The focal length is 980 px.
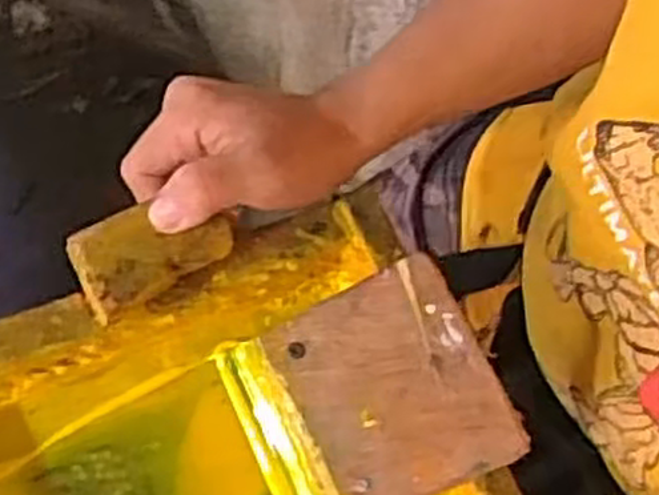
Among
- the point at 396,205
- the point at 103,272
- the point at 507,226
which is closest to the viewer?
the point at 103,272

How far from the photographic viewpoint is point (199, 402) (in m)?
0.463

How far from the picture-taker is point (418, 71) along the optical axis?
468 mm

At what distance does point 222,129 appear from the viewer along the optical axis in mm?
427

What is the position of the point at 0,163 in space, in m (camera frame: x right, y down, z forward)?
(-0.546, -0.140, 1.629)

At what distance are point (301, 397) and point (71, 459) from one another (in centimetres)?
10.8

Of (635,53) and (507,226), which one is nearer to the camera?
(635,53)

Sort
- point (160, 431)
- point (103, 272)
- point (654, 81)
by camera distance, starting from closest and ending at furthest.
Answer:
point (654, 81) < point (103, 272) < point (160, 431)

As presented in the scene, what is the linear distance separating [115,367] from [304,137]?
13.9cm

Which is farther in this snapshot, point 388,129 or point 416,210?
point 416,210

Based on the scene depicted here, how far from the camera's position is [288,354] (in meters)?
0.454

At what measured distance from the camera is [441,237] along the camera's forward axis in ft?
2.552

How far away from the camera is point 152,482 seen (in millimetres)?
448

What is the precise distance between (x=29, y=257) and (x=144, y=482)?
1.265m

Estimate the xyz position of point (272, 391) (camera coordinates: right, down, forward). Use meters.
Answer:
(-0.027, 0.067, 0.456)

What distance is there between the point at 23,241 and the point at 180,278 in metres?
1.282

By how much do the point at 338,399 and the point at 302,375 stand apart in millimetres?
20

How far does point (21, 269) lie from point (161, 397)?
1250 millimetres

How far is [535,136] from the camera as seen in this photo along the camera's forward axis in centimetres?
65.3

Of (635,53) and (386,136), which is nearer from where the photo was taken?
(635,53)

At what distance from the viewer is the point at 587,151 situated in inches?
16.11

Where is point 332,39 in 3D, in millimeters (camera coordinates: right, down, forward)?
(3, -233, 1111)

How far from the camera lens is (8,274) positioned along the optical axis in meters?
1.619
